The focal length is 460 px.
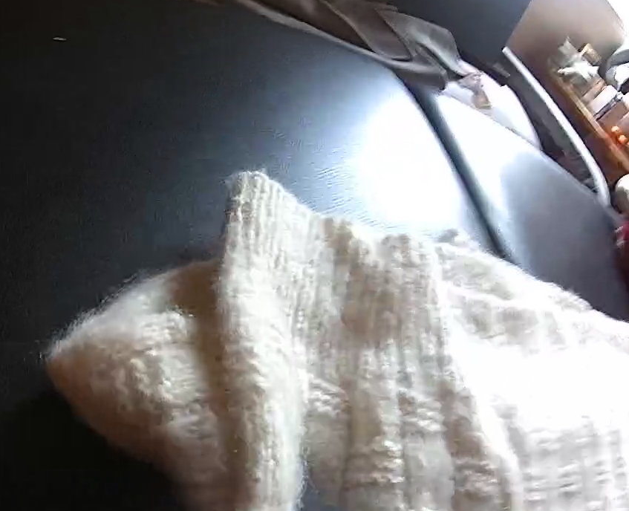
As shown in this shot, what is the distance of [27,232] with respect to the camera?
0.461 ft

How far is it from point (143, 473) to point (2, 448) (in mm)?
43

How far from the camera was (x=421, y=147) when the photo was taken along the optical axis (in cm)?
33.0

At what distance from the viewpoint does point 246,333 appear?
11.2cm

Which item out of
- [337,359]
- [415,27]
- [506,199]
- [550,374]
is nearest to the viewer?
[337,359]

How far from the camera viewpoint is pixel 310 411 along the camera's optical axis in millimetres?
139

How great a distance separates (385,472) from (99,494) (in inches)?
3.49

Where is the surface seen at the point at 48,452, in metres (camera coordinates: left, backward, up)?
(0.075, -0.104, -0.054)

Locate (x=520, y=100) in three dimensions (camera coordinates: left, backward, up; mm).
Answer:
(-521, -1023, 404)

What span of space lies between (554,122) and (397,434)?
105.3 cm

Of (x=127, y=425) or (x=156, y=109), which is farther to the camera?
(x=156, y=109)

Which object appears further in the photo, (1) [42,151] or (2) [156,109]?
(2) [156,109]

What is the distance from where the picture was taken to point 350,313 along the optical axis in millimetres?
168

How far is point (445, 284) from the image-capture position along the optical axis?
0.687 feet

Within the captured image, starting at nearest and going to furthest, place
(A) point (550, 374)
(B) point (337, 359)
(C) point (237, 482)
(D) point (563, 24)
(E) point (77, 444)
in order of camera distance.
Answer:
(C) point (237, 482) < (E) point (77, 444) < (B) point (337, 359) < (A) point (550, 374) < (D) point (563, 24)

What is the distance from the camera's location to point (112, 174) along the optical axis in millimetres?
175

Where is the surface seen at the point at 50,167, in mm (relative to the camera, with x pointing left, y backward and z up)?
(104, -162, 40)

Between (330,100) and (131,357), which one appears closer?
(131,357)

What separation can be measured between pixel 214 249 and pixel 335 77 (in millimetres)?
213

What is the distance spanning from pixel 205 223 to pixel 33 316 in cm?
8.0

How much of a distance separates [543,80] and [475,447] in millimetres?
1598

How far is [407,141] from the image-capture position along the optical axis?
1.058 feet

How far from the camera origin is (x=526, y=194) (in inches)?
16.40
